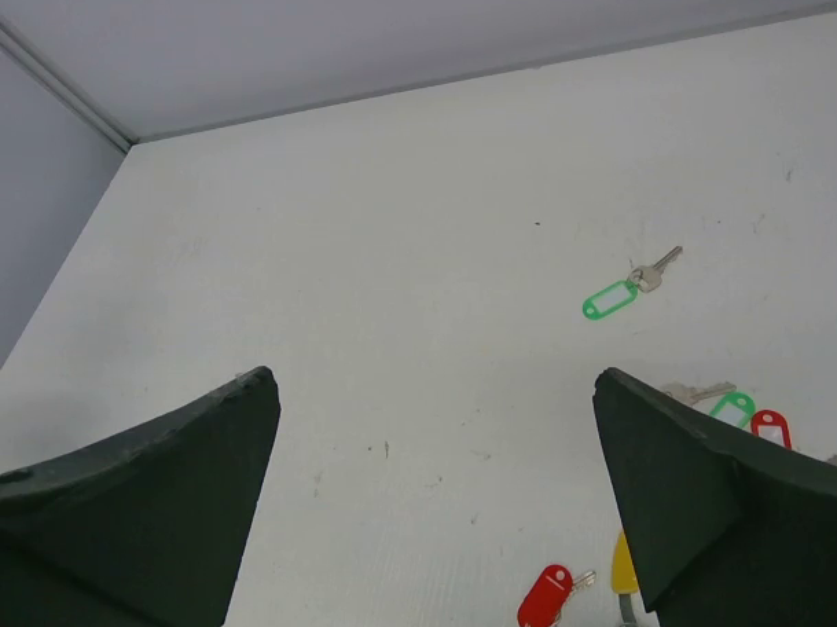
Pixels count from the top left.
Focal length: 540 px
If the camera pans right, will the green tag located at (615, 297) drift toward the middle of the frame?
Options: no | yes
yes

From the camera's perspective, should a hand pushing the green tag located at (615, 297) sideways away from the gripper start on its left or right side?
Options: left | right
left

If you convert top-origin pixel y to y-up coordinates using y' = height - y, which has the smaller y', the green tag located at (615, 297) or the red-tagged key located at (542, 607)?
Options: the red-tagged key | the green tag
the red-tagged key

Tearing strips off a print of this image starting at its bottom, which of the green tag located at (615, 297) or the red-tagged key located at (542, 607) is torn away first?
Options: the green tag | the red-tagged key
the red-tagged key

